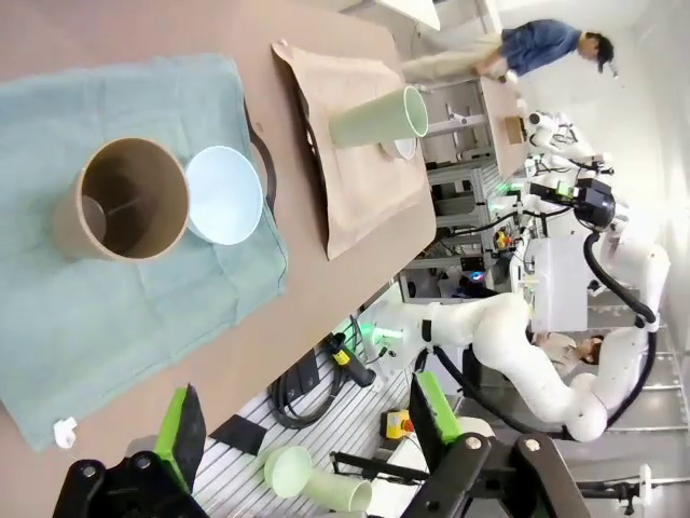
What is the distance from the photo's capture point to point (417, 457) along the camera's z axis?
1.11 metres

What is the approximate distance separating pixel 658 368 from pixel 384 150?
12.202ft

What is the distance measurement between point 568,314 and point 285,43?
230.2 cm

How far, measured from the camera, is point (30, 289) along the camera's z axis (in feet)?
0.96

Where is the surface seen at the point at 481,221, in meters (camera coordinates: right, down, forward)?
(0.866, -0.272, 2.225)

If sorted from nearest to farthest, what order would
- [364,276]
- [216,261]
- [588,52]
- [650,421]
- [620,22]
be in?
[216,261] → [364,276] → [588,52] → [650,421] → [620,22]

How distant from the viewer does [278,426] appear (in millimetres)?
753

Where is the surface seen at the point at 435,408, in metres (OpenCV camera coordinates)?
(0.031, 0.045, 0.116)

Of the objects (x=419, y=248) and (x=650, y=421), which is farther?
(x=650, y=421)

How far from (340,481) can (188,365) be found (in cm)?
45.6

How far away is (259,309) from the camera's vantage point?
1.777ft

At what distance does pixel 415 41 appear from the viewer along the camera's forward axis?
3.30 metres

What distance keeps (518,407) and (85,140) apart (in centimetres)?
399.9

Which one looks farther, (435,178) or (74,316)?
(435,178)

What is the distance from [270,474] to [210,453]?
12.8 cm

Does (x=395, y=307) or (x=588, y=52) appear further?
(x=588, y=52)

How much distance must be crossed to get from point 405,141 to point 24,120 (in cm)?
72.7

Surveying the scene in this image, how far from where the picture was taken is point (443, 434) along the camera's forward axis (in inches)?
4.16

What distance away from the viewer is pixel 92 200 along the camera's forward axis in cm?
34.4

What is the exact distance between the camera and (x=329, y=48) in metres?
0.69

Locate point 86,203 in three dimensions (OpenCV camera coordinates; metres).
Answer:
(-0.255, -0.065, 0.340)

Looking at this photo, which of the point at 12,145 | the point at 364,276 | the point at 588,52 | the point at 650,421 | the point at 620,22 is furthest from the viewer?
the point at 620,22

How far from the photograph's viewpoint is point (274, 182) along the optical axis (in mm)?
526
